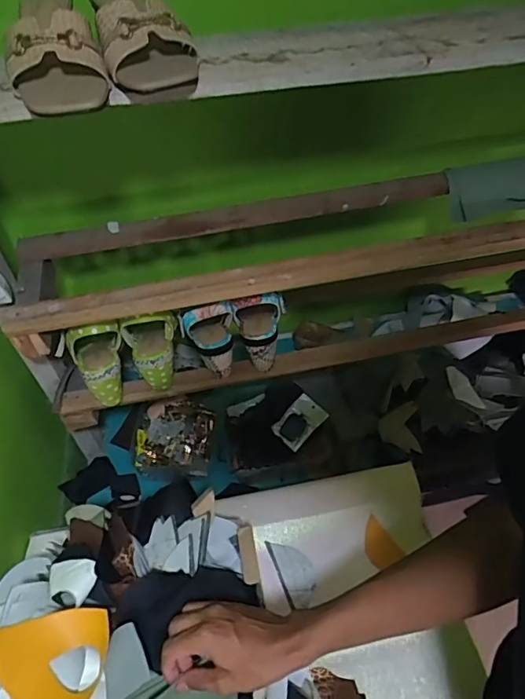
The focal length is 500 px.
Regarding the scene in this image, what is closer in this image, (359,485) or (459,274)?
(359,485)

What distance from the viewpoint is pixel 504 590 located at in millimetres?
450

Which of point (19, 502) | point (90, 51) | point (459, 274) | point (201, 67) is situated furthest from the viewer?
point (459, 274)

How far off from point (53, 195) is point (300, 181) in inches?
17.49

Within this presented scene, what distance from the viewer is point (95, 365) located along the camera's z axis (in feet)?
2.417

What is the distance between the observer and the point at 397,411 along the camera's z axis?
39.86 inches

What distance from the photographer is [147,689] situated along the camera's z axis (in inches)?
20.15

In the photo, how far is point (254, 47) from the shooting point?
0.527 meters

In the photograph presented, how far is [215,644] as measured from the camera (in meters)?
0.467

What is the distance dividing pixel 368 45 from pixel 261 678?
626mm

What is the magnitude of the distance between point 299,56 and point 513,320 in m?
0.571

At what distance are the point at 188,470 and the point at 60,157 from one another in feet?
1.967

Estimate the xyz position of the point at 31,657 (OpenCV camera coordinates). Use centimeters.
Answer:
(-23.7, 31.6, 50.9)

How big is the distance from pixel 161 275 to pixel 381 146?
520 mm

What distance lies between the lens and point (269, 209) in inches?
30.69

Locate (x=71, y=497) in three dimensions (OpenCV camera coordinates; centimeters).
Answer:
(-36.8, 28.5, 95.6)

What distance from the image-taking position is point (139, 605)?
56.0 cm

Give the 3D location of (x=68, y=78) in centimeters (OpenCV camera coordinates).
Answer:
(-19.0, -26.7, 48.8)

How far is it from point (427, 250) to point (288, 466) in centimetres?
46.4

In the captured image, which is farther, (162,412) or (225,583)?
(162,412)

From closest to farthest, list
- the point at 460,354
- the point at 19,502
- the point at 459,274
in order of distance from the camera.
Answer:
the point at 19,502 → the point at 459,274 → the point at 460,354

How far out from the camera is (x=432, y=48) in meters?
0.502

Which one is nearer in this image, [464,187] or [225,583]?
[225,583]
